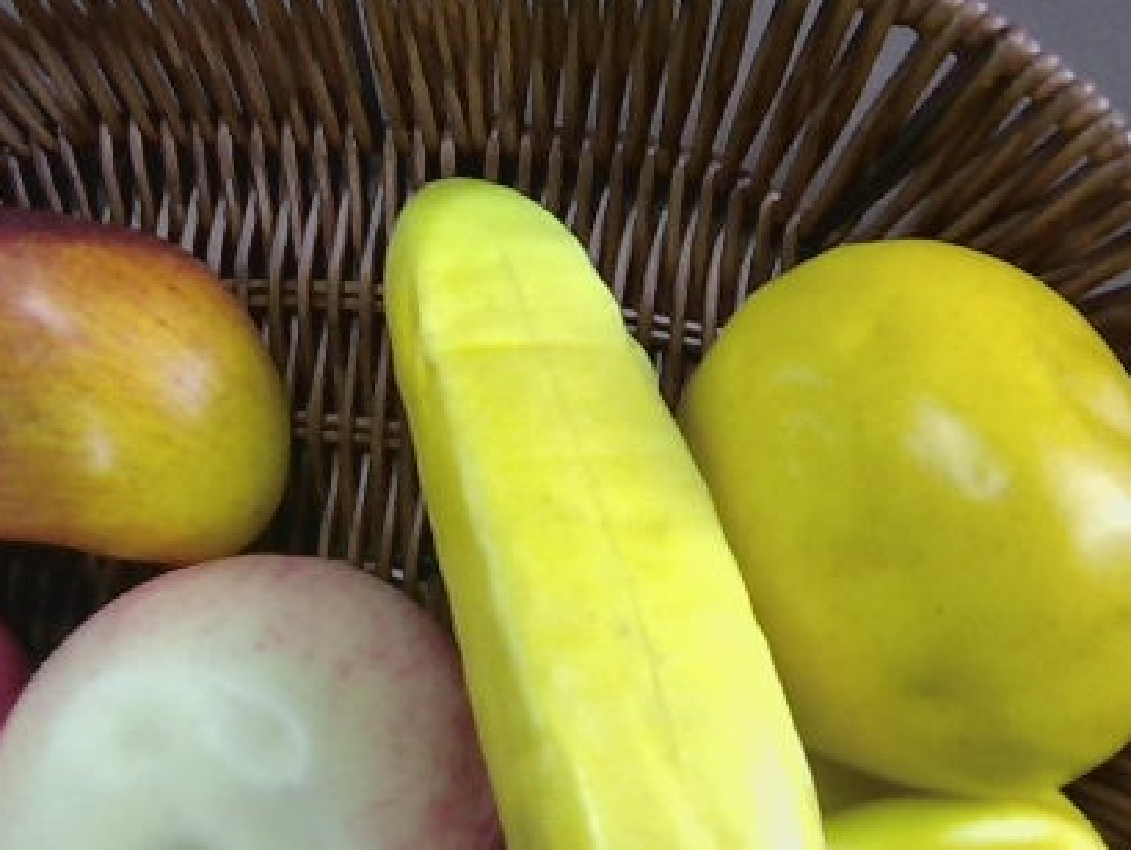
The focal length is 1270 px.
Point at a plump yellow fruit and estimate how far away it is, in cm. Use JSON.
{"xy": [649, 771], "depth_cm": 13.9}
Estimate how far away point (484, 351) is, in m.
0.179
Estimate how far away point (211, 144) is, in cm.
24.4
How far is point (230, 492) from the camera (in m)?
0.207
